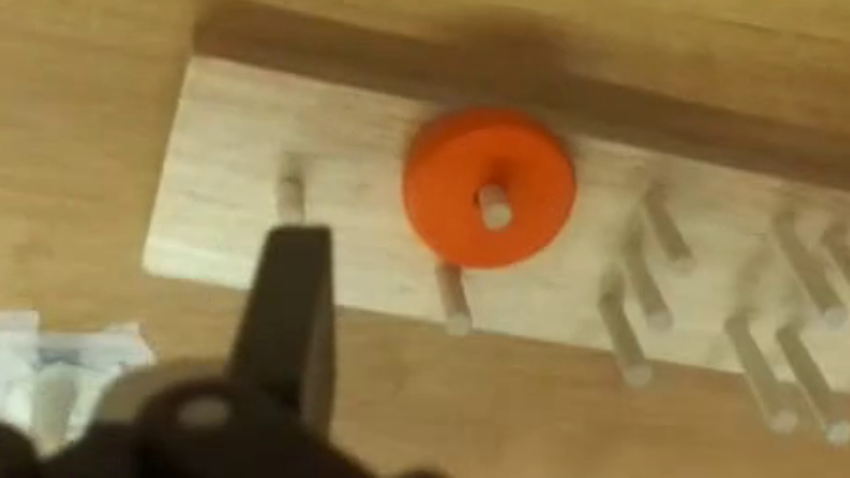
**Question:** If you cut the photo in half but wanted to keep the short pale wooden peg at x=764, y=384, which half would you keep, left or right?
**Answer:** right

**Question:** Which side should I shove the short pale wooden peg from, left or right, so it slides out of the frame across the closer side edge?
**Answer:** left

